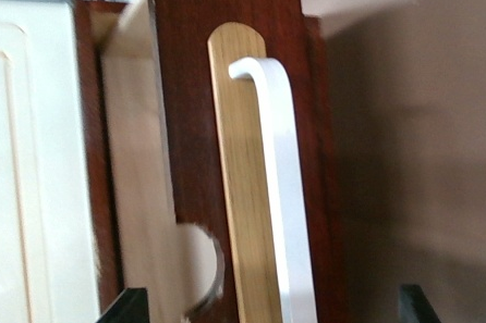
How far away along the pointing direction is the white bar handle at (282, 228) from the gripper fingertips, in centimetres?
1.1 cm
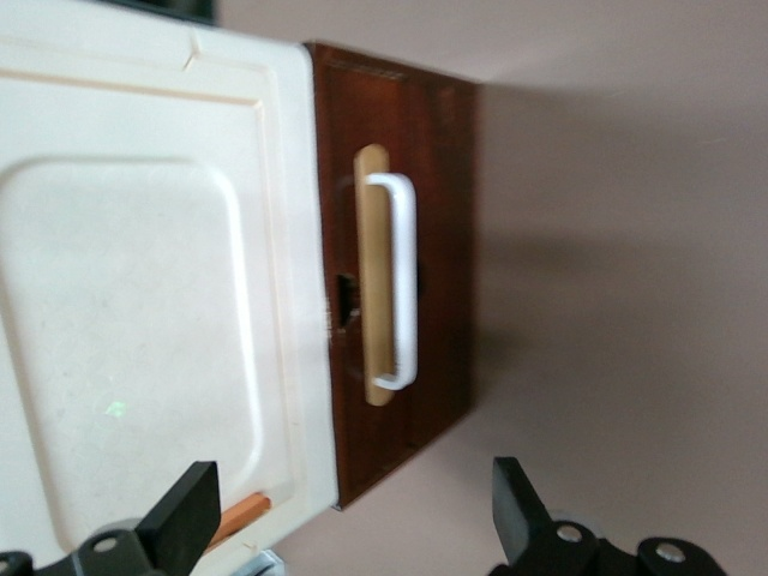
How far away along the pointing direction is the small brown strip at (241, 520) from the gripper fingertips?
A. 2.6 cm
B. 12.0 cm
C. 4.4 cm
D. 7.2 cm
B. 12.0 cm
